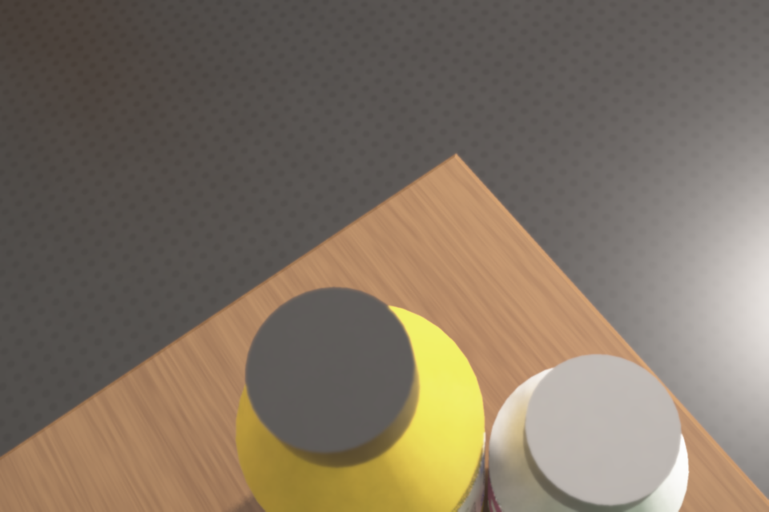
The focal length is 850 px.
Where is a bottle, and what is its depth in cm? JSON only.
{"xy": [359, 411], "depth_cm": 14.5}
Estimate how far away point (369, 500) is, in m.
0.162
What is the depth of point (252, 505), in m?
0.261
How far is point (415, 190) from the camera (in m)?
0.302
